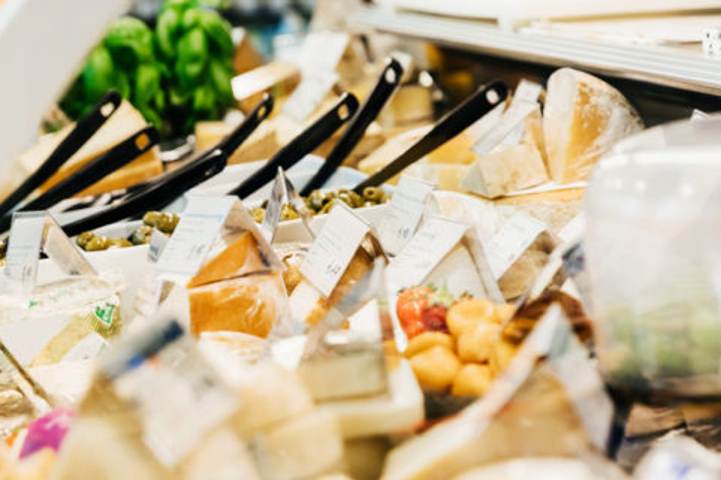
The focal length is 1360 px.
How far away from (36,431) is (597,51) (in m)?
1.10

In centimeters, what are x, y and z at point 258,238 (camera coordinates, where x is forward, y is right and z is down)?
(160, -12, 0)

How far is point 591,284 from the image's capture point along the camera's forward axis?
1147mm

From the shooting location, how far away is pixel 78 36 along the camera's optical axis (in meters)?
0.76

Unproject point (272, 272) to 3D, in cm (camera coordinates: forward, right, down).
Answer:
(158, -10, 4)

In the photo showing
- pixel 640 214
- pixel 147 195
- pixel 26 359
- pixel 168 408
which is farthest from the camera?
pixel 147 195

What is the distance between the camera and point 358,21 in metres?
3.18

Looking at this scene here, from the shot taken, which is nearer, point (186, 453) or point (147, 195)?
point (186, 453)

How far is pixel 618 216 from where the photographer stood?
3.59 ft

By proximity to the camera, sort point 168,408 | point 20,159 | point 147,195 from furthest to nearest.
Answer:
1. point 20,159
2. point 147,195
3. point 168,408

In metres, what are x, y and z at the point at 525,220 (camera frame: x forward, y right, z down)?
(1.61, 0.20, -0.02)

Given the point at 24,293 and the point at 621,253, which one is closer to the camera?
the point at 621,253

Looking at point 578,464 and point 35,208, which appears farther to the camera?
point 35,208

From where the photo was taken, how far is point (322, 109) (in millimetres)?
2683

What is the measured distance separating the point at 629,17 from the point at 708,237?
4.26ft

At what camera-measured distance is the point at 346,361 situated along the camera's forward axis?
41.3 inches

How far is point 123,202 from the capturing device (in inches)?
83.0

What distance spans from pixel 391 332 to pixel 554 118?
0.82 m

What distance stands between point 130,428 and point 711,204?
47 cm

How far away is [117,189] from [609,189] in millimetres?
1481

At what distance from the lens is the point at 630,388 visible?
1.10m

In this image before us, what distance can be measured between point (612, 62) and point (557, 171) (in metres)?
0.17

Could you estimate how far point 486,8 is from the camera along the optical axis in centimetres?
235
